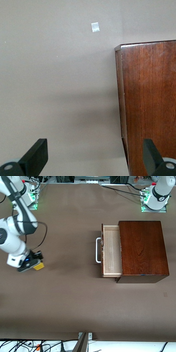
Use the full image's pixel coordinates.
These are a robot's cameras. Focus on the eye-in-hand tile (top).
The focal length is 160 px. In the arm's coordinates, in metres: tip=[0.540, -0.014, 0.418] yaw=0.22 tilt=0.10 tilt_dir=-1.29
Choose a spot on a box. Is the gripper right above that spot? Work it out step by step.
Box: at (175, 105)
Going straight down, the gripper lands at: (101, 77)
Offset right in the picture ≈ 0.178 m
Offset up in the picture ≈ -0.039 m
Picture right, in the arm's axes = (cos(yaw), sin(yaw)) = (cos(0.22), sin(0.22)) = (0.976, 0.218)
Picture up, in the arm's axes = (-sin(yaw), cos(yaw)) = (-0.218, 0.976)
Move = offset right × picture right + offset up × picture up = 0.178 × (0.976, 0.218) + (-0.039) × (-0.218, 0.976) = (0.182, 0.001) m
New position = tip + move = (0.540, -0.014) + (0.182, 0.001) = (0.722, -0.013) m
Distance to move = √(0.182² + 0.001²) = 0.182 m
Lined up (within 0.02 m)? 0.182 ≥ 0.02, so no
